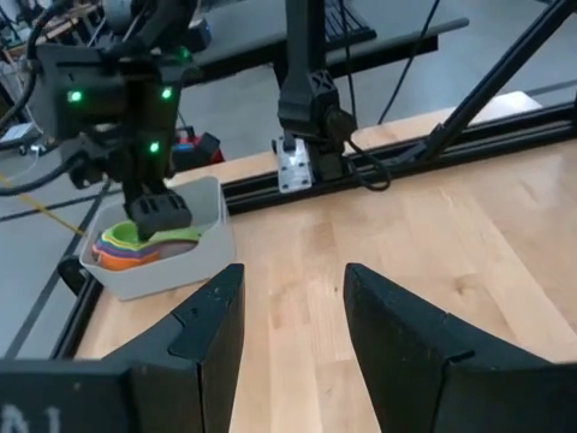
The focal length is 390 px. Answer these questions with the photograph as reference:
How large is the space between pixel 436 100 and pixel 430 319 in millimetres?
2750

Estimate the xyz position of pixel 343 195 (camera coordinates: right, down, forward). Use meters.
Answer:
(0.080, -0.031, 0.594)

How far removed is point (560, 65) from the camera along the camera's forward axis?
2.50m

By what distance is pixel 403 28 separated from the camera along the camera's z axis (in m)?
0.91

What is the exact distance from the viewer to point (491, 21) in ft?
11.24

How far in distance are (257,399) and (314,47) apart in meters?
0.42

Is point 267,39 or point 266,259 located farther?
point 267,39

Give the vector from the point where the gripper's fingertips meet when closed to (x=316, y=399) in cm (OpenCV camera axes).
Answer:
(2.4, 15.0, 25.1)

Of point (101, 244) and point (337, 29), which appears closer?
point (101, 244)

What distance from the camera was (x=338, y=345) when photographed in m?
0.40

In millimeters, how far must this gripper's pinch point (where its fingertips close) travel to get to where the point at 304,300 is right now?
355

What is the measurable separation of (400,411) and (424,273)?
39.6 cm

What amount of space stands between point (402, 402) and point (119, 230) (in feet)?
1.73

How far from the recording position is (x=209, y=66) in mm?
886

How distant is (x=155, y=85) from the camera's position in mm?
350

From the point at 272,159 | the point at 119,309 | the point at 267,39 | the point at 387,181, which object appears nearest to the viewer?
the point at 119,309

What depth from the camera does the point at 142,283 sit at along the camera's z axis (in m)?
0.50

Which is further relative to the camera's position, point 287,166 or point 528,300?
point 287,166

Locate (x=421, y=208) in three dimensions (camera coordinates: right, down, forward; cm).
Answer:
(17.5, -1.0, 53.3)

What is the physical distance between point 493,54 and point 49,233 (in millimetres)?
3265

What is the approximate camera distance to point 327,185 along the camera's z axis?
0.60 metres

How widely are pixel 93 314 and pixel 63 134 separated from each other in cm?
29.6

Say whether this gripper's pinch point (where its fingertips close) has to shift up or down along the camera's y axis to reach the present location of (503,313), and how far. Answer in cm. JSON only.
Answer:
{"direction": "down", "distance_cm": 7.4}

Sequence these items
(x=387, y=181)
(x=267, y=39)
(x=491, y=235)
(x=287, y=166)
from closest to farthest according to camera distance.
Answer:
(x=491, y=235)
(x=387, y=181)
(x=287, y=166)
(x=267, y=39)

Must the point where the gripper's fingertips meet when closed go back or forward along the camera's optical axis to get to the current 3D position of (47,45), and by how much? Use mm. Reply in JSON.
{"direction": "forward", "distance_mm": 188}

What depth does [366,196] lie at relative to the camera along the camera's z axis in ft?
1.90

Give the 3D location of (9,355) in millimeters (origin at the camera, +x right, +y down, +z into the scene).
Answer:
(-1232, 612, 1602)
